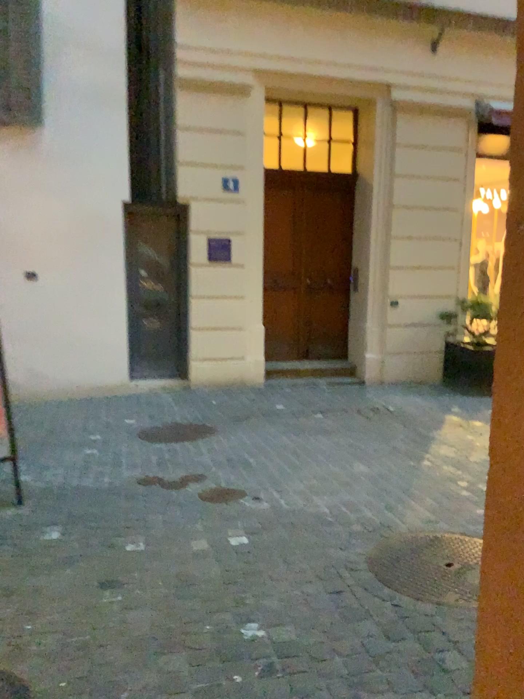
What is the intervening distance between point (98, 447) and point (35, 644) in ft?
8.48

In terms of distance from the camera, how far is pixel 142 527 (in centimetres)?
303

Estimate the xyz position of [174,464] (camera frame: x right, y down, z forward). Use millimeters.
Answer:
(-611, 866, 4098)

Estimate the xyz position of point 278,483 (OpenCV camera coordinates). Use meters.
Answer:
(0.11, 0.90, 3.67)

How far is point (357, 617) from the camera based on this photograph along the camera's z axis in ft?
7.12

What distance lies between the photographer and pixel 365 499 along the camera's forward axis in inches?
132

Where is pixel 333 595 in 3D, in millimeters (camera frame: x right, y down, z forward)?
(290, 1019, 2328)

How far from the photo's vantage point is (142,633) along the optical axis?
208cm

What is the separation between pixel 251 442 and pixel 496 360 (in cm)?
378

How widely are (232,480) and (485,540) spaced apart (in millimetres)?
2871

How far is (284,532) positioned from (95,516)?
1062 millimetres

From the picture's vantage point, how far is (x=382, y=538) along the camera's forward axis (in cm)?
285

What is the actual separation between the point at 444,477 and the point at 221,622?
6.77 feet

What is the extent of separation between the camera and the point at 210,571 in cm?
254

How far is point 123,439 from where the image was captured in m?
4.77

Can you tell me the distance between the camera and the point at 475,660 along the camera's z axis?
100 cm

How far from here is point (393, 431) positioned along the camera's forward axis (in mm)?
4938
